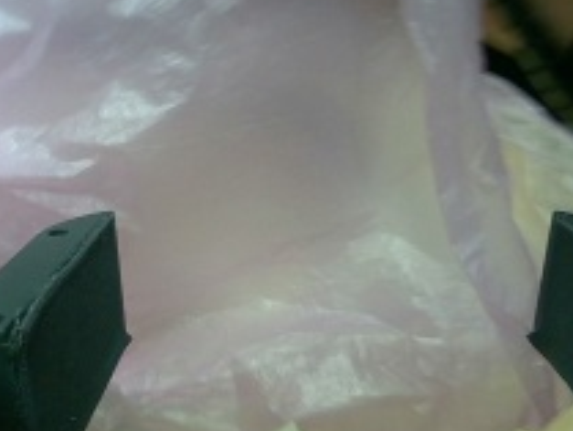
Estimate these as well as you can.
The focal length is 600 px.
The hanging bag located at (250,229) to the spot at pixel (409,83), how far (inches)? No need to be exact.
2 in

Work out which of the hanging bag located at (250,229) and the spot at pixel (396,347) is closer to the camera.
the spot at pixel (396,347)

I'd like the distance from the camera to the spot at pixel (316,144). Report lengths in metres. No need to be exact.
0.15 m

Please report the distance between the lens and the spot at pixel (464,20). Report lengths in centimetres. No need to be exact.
14 cm

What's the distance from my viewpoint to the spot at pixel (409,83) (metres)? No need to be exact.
0.15 m

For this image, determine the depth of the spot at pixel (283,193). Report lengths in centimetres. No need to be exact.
15 cm

